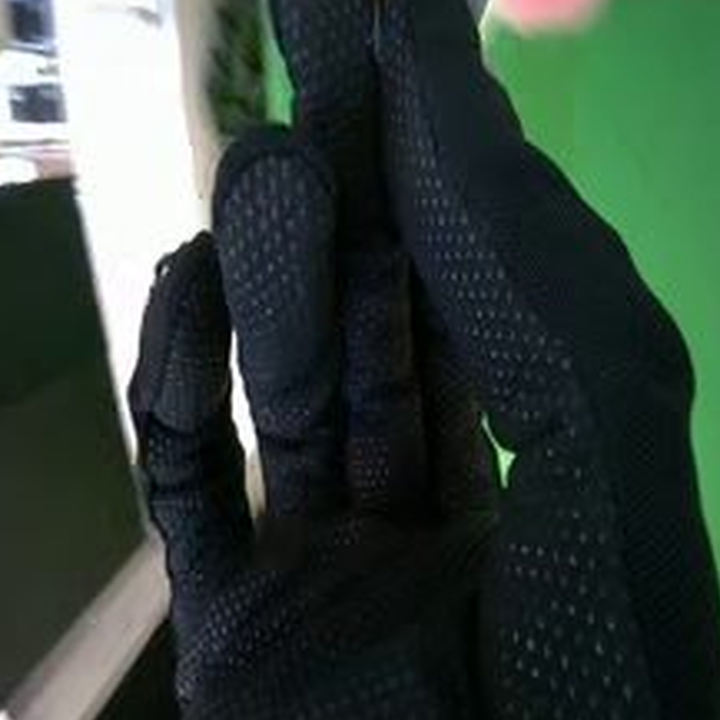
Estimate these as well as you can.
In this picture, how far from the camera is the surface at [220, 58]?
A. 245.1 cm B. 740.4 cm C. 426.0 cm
A.
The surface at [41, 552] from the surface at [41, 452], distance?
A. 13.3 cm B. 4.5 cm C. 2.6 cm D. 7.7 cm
D.
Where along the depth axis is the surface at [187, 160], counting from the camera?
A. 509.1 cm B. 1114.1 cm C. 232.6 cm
C.
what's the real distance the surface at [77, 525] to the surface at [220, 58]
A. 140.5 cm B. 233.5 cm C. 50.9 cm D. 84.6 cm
B.
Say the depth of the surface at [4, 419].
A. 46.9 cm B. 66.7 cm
A.
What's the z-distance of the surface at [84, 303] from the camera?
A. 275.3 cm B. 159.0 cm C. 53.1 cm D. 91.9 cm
C.
